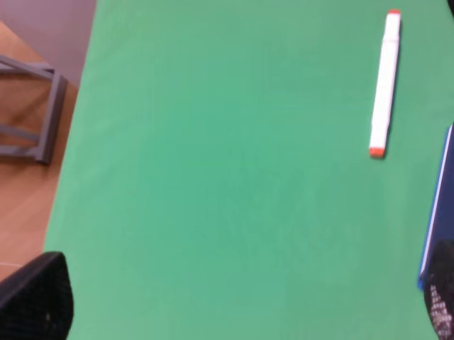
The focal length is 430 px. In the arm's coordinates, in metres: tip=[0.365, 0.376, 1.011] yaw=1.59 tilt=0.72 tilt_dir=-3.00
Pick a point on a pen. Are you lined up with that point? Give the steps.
Pen: at (383, 82)
Going straight down, the gripper lands at: (267, 300)
Offset right in the image ≈ 0.119 m
Offset up in the image ≈ 0.200 m
Image right, in the arm's axes = (cos(yaw), sin(yaw)) = (cos(1.59), sin(1.59)) = (-0.019, 1.000)
Image up, in the arm's axes = (-sin(yaw), cos(yaw)) = (-1.000, -0.019)
Move = offset right × image right + offset up × image up = 0.119 × (-0.019, 1.000) + 0.200 × (-1.000, -0.019) = (-0.202, 0.115) m
Target = tip + move = (0.365, 0.376) + (-0.202, 0.115) = (0.163, 0.491) m
Length of the move = √((-0.202)² + 0.115²) = 0.232 m
Lined up (within 0.02 m)? 0.232 ≥ 0.02, so no
